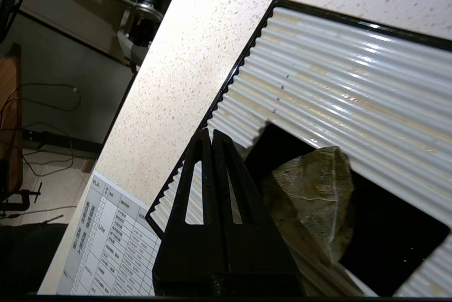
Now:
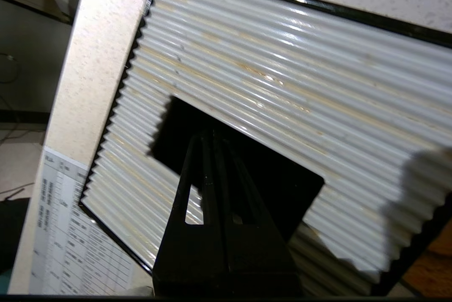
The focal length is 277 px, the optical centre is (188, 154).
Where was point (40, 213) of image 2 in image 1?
[77, 234]
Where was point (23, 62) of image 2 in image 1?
[82, 95]
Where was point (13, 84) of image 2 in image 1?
[70, 114]
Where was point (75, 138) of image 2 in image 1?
[125, 166]
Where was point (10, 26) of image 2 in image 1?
[79, 64]
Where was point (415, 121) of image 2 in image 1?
out of view
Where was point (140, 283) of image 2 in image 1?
out of view
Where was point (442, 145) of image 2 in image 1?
out of view
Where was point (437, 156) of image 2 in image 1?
out of view
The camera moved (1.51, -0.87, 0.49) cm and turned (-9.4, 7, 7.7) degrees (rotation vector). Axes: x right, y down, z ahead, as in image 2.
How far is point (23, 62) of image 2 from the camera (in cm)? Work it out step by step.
In image 1: (82, 95)
Lens distortion: small
With the camera's turn undone = (82, 95) rotated by (9.4, -7, -7.7) degrees = (24, 59)
Parallax in y = 59 - 62 = -3 px, too small to triangulate
Estimated depth ≈ 147.7 cm
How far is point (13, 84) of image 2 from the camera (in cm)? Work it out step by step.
In image 1: (70, 114)
Lens distortion: small
With the camera's turn undone = (70, 114) rotated by (9.4, -7, -7.7) degrees = (14, 82)
Parallax in y = 82 - 84 = -2 px, too small to triangulate
Estimated depth ≈ 148.6 cm
